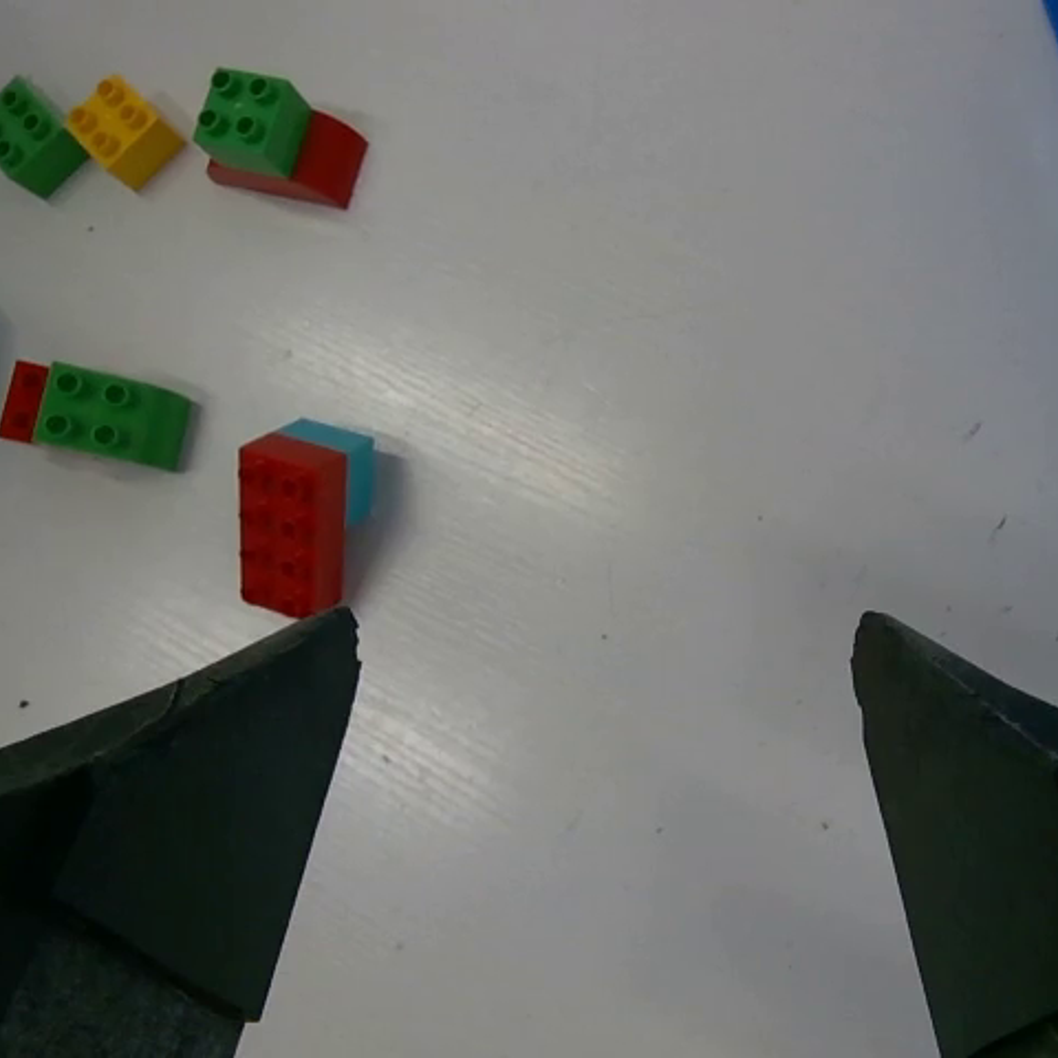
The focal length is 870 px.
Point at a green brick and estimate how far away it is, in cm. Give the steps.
Location: (20, 131)
Edge pixels: (1, 165), (56, 111)
Span in pixels = sqrt((56 - 1)^2 + (165 - 111)^2) = 77 px
Physical span: about 3.2 cm
Distance = focal length * physical span / span in pixels = 870 * 3.2 / 77 = 36.2 cm
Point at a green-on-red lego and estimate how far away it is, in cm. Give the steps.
Location: (254, 115)
Edge pixels: (237, 168), (268, 76)
Span in pixels = sqrt((268 - 237)^2 + (168 - 76)^2) = 97 px
Physical span: about 3.7 cm
Distance = focal length * physical span / span in pixels = 870 * 3.7 / 97 = 33.2 cm
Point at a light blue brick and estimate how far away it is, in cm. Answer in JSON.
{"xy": [358, 450], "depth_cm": 32.0}
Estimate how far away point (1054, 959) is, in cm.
7.8
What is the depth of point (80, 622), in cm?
35.1
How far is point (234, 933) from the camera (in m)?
0.105
